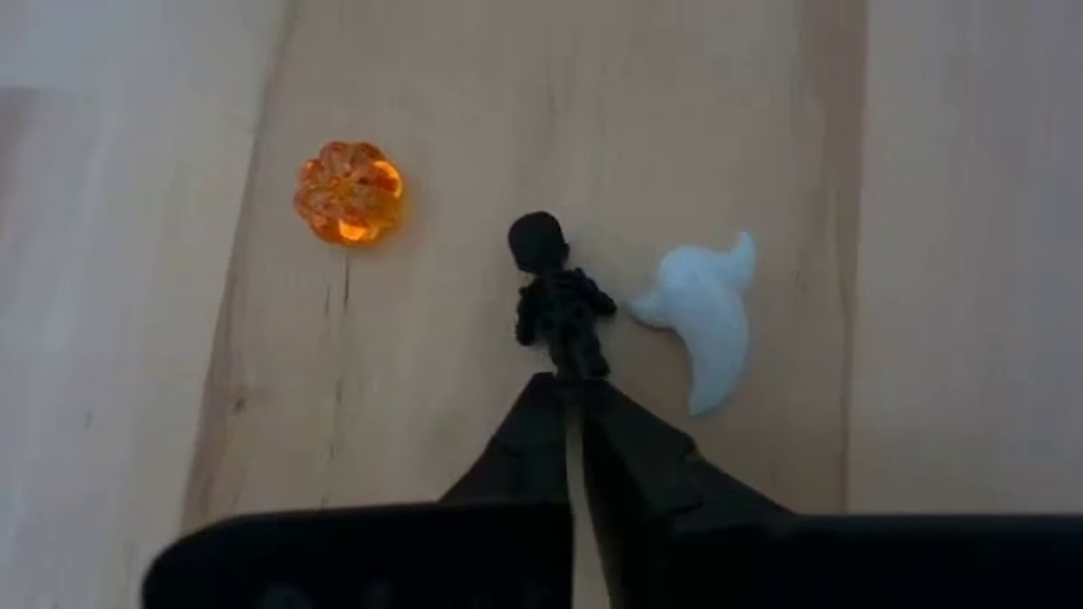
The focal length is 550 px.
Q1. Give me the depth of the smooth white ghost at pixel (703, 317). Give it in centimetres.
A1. 11

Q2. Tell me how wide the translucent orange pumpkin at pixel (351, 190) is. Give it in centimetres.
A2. 2

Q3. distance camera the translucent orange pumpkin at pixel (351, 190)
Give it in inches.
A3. 5

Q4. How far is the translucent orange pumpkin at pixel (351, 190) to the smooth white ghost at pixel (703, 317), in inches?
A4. 3

